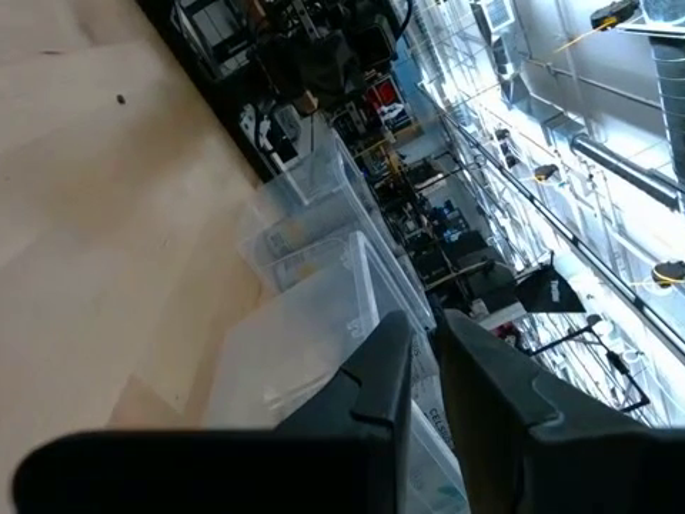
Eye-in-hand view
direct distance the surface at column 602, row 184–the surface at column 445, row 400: 490 cm
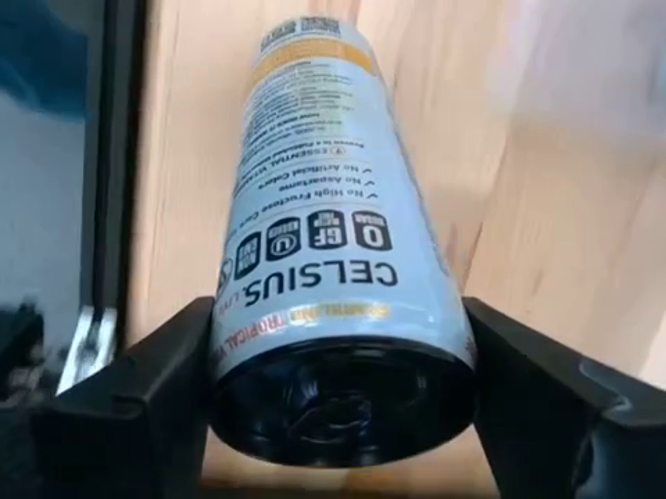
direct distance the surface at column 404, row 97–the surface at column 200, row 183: 11 cm
